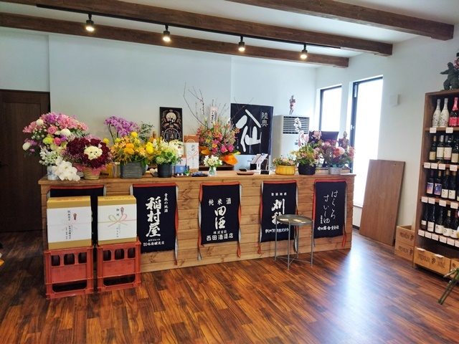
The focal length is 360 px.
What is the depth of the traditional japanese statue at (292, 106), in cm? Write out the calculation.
Edge pixels: (292, 95), (292, 114)
Real size ≈ 36.6 cm
Size in pixels = 114 - 95 = 19 px
Depth = focal length × real size / size in pixels = 360 × 36.6 / 19 = 693.5 cm
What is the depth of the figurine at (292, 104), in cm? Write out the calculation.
Edge pixels: (292, 95), (292, 114)
Real size ≈ 36.5 cm
Size in pixels = 114 - 95 = 19 px
Depth = focal length × real size / size in pixels = 360 × 36.5 / 19 = 691.6 cm
